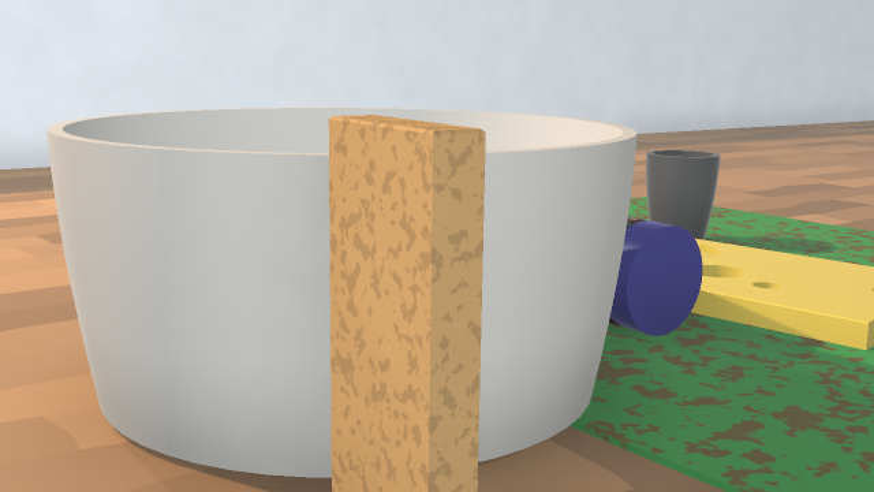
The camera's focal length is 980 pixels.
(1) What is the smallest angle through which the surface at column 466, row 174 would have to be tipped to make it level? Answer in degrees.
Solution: approx. 90 deg
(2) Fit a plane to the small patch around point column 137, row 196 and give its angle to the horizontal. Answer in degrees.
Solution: approx. 87 deg
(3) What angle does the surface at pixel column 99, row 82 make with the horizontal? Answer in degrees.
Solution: approx. 90 deg
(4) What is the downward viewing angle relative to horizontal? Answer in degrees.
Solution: approx. 11 deg
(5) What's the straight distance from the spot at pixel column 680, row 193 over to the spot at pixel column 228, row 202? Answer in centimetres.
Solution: approx. 43.0 cm
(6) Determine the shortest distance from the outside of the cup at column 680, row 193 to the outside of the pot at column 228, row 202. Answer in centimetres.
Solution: approx. 22.2 cm
